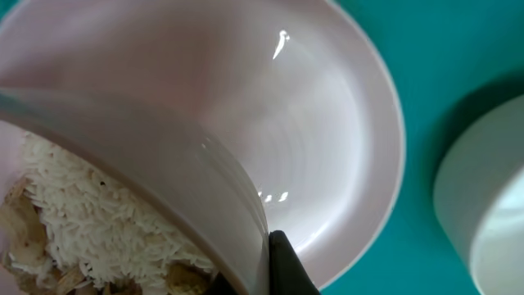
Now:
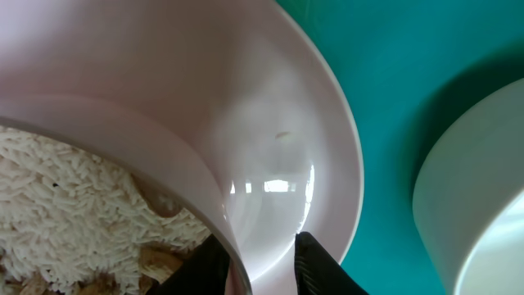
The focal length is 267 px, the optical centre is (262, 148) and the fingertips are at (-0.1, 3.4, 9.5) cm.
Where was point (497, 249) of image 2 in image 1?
[500, 240]
